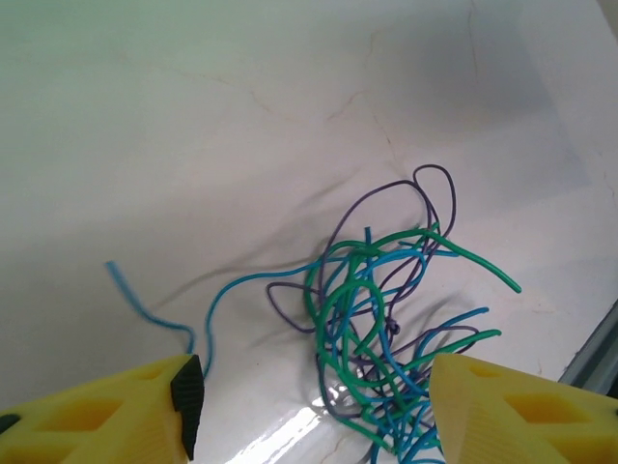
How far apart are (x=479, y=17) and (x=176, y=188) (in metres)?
0.306

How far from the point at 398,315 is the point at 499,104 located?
207 millimetres

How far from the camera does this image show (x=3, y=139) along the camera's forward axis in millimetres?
139

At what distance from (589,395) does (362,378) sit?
12.6cm

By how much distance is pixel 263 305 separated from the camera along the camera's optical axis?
0.563ft

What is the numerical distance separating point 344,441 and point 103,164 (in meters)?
0.161

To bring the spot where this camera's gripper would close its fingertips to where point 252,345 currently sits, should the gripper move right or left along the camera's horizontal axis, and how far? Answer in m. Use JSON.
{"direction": "left", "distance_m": 0.026}

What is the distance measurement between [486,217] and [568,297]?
99 millimetres

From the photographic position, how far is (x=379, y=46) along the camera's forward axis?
252 millimetres

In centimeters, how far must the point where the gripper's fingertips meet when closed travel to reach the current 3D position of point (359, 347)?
8.2

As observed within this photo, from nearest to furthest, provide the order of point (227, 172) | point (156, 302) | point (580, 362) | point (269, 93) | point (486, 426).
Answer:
point (486, 426), point (156, 302), point (227, 172), point (269, 93), point (580, 362)

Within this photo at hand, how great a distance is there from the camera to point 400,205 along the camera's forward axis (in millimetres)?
227

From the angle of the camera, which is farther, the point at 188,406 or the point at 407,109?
the point at 407,109

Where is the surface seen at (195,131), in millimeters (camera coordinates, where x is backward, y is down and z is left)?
(-176, -46, 53)

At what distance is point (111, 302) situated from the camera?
144mm

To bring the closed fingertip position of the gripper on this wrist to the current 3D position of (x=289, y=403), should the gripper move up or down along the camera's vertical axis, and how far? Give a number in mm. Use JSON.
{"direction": "down", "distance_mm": 41}

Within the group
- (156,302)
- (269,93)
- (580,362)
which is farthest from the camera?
(580,362)

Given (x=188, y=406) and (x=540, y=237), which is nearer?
(x=188, y=406)

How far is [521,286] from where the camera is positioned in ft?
0.863

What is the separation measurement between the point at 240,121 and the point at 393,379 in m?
0.148

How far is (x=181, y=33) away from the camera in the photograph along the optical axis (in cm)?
18.4

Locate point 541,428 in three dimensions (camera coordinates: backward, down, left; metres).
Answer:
(-0.059, 0.031, -0.037)

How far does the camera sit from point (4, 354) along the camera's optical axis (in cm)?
12.5

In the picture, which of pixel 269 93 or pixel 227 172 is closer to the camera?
pixel 227 172

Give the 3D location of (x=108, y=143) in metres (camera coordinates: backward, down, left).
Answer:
(-0.156, -0.036, 0.083)

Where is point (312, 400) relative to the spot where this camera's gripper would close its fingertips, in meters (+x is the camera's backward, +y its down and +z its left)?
(-0.078, 0.042, 0.000)

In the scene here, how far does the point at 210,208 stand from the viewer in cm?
17.1
